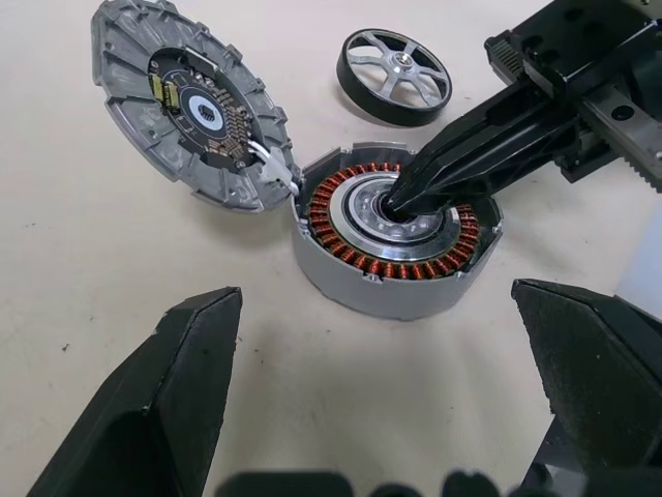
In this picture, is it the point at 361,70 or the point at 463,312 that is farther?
the point at 361,70

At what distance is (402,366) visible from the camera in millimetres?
156

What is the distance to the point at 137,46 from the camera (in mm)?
121

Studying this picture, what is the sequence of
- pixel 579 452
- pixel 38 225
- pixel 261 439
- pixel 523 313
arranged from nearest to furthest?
pixel 579 452 < pixel 523 313 < pixel 261 439 < pixel 38 225

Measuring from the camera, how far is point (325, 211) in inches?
6.55

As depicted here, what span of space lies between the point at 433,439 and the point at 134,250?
0.458 ft

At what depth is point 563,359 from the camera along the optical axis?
0.083m

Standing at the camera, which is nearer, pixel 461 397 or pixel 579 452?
pixel 579 452

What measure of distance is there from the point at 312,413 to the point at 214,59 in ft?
0.445

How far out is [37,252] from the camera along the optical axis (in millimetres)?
166

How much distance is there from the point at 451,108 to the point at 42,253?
10.04 inches

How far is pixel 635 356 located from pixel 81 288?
175 mm

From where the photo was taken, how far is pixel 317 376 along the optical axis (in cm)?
14.8

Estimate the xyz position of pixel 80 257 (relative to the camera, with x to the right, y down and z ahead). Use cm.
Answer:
(-10.4, 0.3, 16.7)

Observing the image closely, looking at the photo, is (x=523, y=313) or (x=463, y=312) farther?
(x=463, y=312)

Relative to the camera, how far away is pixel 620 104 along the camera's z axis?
0.404 ft

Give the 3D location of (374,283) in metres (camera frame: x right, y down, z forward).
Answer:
(0.016, 0.012, 0.150)

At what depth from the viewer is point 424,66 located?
0.269m

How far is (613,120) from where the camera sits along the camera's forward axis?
0.405 ft

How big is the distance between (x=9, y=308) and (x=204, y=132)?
10.0 cm

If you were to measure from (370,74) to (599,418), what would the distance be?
0.251m

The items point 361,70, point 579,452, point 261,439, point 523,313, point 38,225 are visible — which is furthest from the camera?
point 361,70

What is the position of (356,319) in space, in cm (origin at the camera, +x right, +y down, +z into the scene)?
(1.0, 2.8, 16.7)
